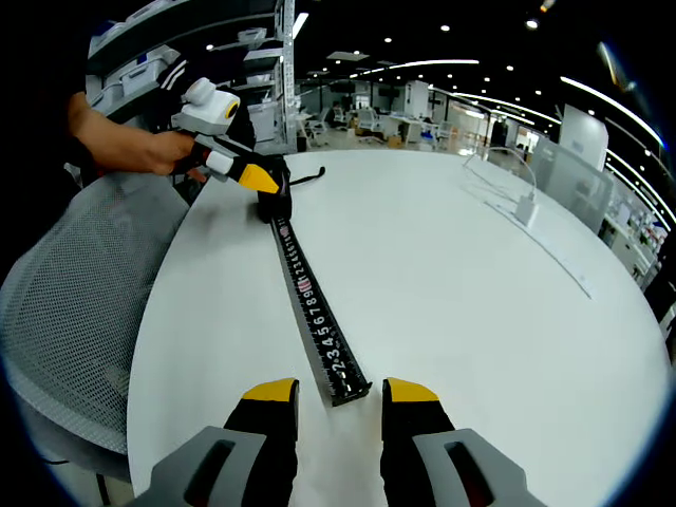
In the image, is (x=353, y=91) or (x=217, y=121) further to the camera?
(x=353, y=91)

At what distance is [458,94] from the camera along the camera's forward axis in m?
3.635

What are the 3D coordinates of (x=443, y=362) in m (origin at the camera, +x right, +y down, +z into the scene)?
(0.077, 0.072, 0.147)

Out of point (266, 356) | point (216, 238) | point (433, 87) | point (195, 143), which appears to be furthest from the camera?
point (433, 87)

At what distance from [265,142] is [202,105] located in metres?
1.250

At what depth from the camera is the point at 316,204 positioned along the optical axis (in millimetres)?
325

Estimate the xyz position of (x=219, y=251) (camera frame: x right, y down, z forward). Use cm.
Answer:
(-14.7, -2.0, 24.1)

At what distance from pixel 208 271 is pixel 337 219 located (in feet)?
0.572

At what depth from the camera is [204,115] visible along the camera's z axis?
184 mm

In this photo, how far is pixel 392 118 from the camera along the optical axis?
3.769 metres

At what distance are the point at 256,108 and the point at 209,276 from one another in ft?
4.422

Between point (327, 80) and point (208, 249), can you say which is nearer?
point (208, 249)

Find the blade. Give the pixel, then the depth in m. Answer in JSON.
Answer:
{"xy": [312, 306], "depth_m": 0.173}

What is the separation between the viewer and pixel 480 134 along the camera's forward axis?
3.765 meters

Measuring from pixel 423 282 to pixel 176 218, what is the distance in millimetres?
410

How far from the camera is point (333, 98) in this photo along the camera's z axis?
4406mm

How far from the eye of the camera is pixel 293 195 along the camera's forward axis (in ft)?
1.141

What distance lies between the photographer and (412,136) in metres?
3.714
